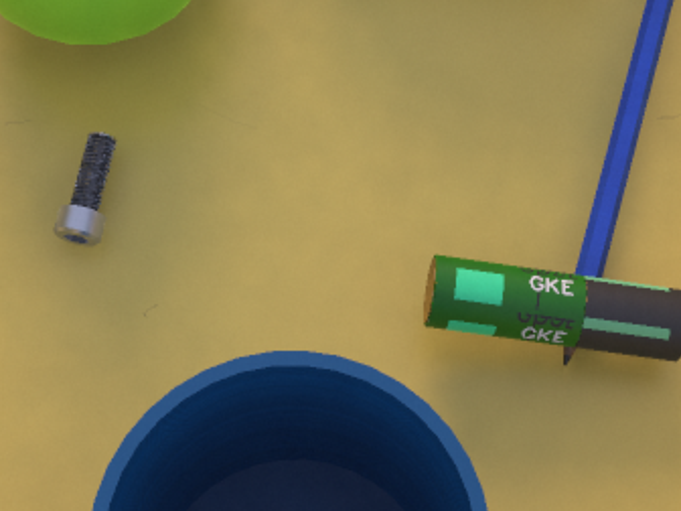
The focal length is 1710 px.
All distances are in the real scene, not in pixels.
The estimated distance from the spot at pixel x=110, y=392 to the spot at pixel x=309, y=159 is 0.081 meters.
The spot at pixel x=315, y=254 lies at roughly 0.450 meters from the camera.
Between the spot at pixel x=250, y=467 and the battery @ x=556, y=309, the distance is 0.086 meters.
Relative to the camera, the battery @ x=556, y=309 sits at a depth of 0.420 meters.
